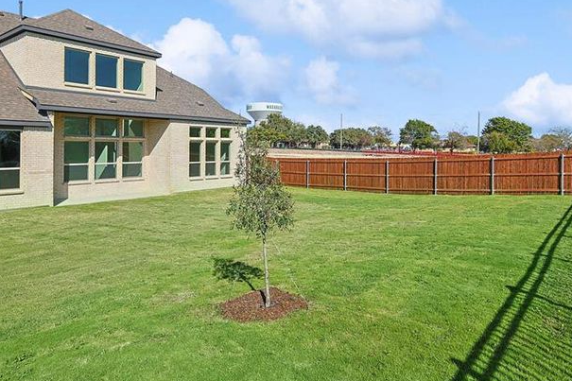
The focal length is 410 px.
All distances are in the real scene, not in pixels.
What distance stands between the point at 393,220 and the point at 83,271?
927 cm

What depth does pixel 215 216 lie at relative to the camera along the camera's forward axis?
539 inches

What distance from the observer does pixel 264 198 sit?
5.95 m

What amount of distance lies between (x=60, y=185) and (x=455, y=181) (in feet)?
60.0

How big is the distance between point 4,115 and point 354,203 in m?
13.7

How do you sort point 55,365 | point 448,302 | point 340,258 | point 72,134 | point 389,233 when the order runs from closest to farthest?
point 55,365, point 448,302, point 340,258, point 389,233, point 72,134

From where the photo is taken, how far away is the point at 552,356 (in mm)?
4622

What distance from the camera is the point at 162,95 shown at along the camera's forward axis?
20700 mm

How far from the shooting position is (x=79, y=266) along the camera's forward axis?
775 cm

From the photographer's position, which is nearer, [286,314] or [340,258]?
[286,314]

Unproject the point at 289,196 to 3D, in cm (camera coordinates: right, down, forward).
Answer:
(3, 7, 606)

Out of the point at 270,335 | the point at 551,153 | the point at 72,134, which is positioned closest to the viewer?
the point at 270,335

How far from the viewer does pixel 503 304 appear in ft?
19.7

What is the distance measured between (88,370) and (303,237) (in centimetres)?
702

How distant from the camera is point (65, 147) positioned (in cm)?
1602

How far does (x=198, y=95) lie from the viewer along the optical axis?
23506 mm

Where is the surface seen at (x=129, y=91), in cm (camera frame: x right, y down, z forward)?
(-747, -472, 1859)

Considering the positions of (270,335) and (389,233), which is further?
(389,233)

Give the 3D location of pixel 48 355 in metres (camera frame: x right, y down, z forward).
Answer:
(-2.58, 1.78, 4.37)

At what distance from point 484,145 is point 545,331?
77.9 meters

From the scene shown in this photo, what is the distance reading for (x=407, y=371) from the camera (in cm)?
427

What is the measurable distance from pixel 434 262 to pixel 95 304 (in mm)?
6001

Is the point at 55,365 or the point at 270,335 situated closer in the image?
the point at 55,365
